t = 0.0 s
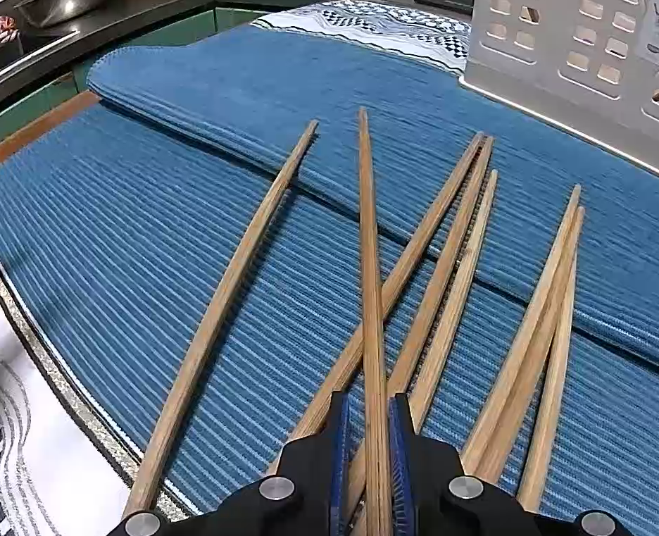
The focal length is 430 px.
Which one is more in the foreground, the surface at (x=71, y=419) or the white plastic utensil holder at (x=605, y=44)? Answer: surface at (x=71, y=419)
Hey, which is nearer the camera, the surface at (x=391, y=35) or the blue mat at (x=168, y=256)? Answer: blue mat at (x=168, y=256)
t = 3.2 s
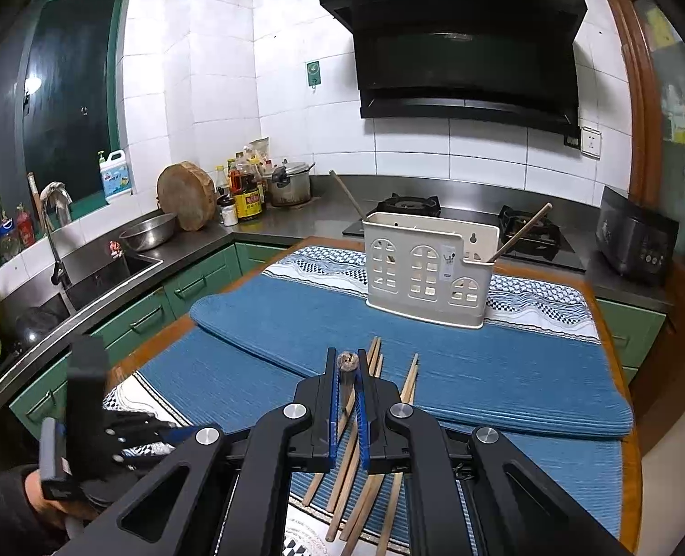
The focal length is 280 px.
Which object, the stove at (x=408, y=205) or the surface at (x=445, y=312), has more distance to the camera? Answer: stove at (x=408, y=205)
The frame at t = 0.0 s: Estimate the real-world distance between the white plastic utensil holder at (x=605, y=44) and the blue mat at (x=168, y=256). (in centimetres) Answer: 27.7
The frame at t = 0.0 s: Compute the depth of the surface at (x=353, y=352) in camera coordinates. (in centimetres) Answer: 14.6
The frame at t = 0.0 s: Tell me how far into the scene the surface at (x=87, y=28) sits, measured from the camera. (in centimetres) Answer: 65.7
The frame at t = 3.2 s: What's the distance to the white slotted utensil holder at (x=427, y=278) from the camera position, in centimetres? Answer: 38.0
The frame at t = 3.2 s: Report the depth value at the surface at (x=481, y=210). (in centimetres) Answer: 102.5
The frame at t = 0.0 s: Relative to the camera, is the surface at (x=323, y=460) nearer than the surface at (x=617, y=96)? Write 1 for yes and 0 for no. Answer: 1
